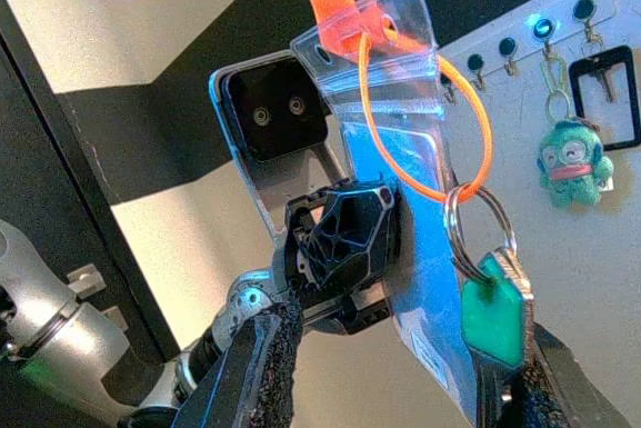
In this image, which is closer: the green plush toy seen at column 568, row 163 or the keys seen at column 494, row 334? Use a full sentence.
In the comparison between the green plush toy seen at column 568, row 163 and the keys seen at column 494, row 334, the closer to the camera is the keys.
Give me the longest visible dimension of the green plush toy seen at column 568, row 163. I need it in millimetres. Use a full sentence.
The maximum extent of the green plush toy seen at column 568, row 163 is roughly 95 millimetres.
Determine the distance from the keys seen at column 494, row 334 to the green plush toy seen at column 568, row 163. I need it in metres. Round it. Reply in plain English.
Straight-line distance, the keys seen at column 494, row 334 to the green plush toy seen at column 568, row 163: 0.47 metres.
